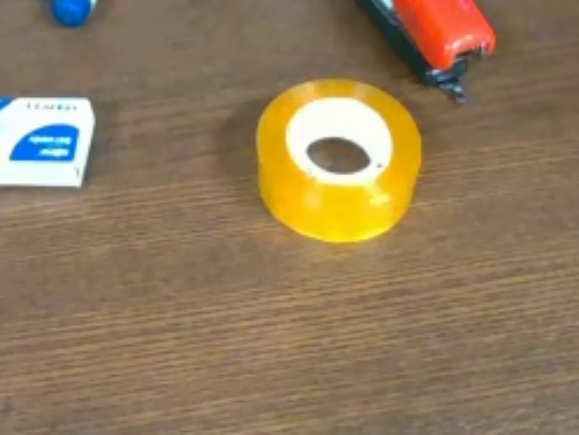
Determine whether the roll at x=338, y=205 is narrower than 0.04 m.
no
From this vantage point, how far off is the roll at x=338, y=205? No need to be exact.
I'd say 24 cm.
